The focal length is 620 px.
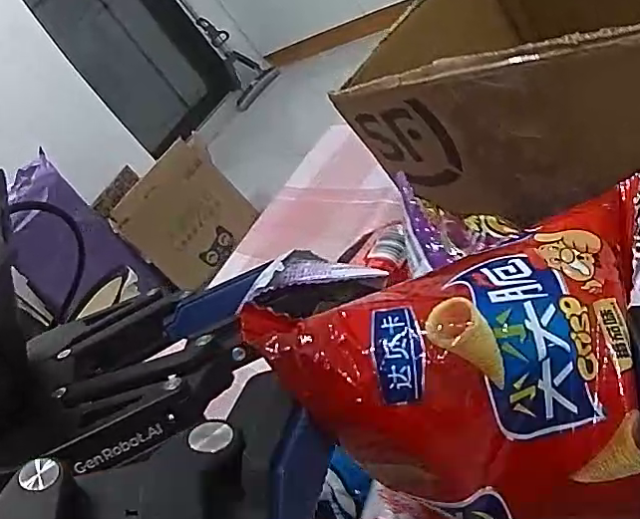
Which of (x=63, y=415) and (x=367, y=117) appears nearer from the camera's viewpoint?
(x=63, y=415)

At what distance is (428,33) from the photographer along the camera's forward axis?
31.1 cm

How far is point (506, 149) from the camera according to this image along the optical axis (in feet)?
0.74

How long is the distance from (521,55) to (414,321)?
13.2 centimetres

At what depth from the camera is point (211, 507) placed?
0.241 ft

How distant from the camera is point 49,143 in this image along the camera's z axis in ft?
5.65

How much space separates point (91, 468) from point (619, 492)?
0.16 meters

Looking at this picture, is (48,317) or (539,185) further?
(48,317)

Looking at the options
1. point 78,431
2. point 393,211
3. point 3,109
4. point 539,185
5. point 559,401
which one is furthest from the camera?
point 3,109

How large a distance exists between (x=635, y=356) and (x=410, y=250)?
15.8 centimetres

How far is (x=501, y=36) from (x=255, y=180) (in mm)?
1719

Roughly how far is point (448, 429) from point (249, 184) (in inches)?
78.29

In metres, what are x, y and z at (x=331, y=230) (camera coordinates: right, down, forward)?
(0.008, -0.020, 0.431)

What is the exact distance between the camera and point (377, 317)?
0.307 ft

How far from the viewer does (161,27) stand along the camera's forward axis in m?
2.58

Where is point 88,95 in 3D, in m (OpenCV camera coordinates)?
(-0.752, -0.475, 1.786)

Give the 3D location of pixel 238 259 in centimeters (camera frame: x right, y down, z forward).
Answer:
(-6.7, 0.1, 49.9)

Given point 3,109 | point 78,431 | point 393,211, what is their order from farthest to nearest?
1. point 3,109
2. point 393,211
3. point 78,431

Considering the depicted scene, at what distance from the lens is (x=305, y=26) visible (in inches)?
97.65

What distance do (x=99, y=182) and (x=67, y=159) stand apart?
0.414 feet

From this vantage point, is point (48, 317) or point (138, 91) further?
point (138, 91)

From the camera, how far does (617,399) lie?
0.278ft

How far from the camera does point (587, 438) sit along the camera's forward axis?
0.278ft
